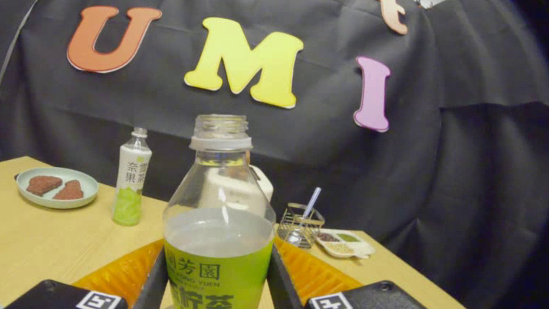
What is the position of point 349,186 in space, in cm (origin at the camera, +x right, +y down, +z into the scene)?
(26.1, 12.3, 77.0)

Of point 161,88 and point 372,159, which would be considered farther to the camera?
point 372,159

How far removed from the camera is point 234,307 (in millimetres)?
103

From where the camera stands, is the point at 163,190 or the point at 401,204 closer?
the point at 163,190

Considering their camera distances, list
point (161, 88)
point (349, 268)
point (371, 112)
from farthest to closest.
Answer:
point (371, 112), point (161, 88), point (349, 268)

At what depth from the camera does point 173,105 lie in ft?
1.954

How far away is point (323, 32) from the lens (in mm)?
733

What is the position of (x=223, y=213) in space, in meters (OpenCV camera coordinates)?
(-0.023, 0.032, 0.104)

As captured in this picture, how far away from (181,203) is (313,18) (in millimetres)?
889

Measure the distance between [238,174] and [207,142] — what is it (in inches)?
0.93

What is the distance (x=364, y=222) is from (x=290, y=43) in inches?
30.33

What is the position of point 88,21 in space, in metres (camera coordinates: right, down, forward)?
(-0.588, -0.533, 0.458)

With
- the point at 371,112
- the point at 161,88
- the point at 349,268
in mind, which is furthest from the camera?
the point at 371,112

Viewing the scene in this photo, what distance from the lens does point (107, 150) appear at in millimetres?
538

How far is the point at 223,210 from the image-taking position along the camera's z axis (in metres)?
0.104

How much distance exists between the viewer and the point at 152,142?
582 millimetres

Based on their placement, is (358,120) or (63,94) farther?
(358,120)

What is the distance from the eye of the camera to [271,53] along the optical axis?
0.679 m

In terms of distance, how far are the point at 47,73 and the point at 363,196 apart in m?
1.206

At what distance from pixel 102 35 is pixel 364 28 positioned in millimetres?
983

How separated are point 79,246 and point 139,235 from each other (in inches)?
4.85

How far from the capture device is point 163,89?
22.89 inches

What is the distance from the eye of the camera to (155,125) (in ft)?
1.902
